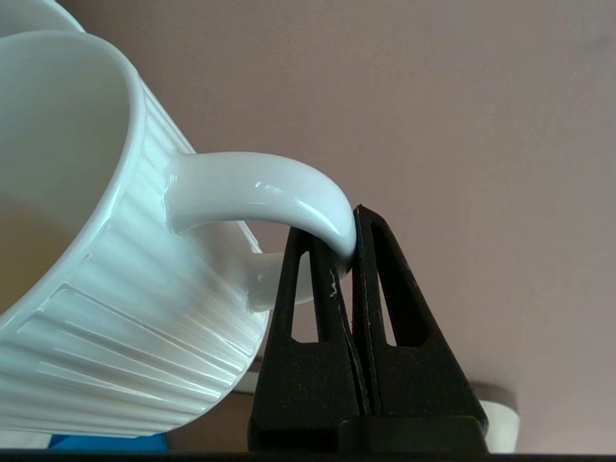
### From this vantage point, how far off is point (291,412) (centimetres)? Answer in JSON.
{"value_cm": 7.2}

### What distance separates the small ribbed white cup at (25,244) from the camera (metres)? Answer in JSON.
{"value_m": 0.142}

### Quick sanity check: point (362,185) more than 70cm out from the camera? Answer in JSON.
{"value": false}

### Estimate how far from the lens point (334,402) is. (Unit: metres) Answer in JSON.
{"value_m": 0.074}

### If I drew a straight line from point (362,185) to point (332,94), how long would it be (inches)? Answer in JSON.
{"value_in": 3.3}

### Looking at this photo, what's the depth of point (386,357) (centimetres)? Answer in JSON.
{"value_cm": 8.0}

